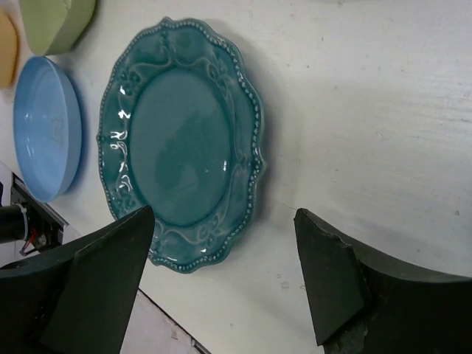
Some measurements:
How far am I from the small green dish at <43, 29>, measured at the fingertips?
398 mm
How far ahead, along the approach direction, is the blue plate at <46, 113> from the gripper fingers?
263 mm
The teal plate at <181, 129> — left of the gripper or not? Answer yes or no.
yes
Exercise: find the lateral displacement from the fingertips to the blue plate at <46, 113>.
left: 277 mm
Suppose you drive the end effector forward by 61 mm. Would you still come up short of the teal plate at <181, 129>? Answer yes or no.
yes
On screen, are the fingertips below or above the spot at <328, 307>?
above
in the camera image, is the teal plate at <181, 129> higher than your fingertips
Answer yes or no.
yes
